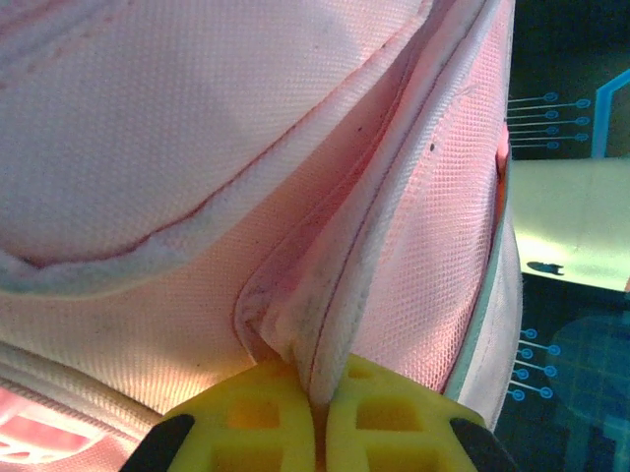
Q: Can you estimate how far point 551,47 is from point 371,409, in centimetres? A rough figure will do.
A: 56 cm
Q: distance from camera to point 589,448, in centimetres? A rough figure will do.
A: 58 cm
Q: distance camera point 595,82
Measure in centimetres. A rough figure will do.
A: 49 cm
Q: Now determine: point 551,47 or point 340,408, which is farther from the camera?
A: Point 551,47
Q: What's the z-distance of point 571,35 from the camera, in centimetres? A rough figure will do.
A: 45 cm
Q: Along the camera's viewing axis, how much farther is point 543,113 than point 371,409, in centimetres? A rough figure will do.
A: 50 cm
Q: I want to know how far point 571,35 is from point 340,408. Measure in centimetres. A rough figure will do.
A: 56 cm
